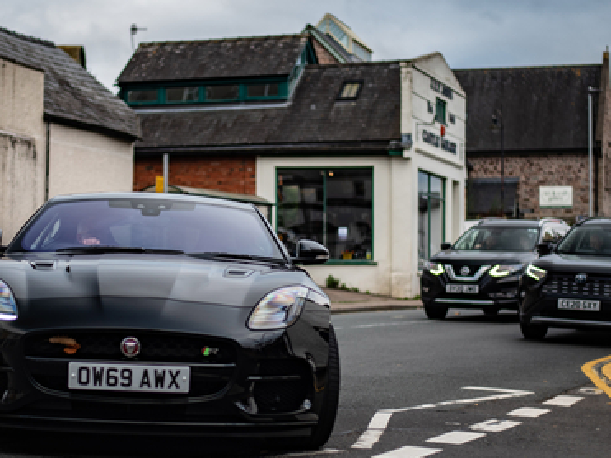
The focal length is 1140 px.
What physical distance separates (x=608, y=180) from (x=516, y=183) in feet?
25.9

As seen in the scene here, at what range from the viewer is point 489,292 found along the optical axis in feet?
69.8

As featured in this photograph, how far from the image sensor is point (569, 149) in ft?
231

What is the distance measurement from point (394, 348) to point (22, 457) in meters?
9.39

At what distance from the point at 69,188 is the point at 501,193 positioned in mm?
47765

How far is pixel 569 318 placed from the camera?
53.0 feet

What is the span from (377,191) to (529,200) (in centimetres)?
3605

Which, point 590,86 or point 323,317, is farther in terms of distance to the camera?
point 590,86

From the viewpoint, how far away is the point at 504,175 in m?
72.8

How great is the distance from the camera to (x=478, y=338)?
1713 cm

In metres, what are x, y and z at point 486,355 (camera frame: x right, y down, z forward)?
(2.26, 1.58, 14.34)

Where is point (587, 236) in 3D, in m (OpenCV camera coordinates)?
(4.25, 0.12, 17.56)

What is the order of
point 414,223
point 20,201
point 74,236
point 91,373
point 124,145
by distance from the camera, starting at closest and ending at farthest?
1. point 91,373
2. point 74,236
3. point 20,201
4. point 124,145
5. point 414,223

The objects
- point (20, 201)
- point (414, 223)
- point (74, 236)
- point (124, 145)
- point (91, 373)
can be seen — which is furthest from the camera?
point (414, 223)

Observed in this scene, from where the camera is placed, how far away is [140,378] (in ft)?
18.4

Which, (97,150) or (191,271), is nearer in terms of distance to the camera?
(191,271)

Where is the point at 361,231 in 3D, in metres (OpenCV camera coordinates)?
(1.86, 0.09, 38.23)

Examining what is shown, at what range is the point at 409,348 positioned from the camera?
14.9m

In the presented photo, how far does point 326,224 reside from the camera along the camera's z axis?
38.4 m

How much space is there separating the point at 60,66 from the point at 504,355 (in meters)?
20.1

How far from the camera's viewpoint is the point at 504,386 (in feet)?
36.0

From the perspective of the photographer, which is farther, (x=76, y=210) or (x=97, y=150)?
(x=97, y=150)

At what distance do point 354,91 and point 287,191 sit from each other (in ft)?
13.9
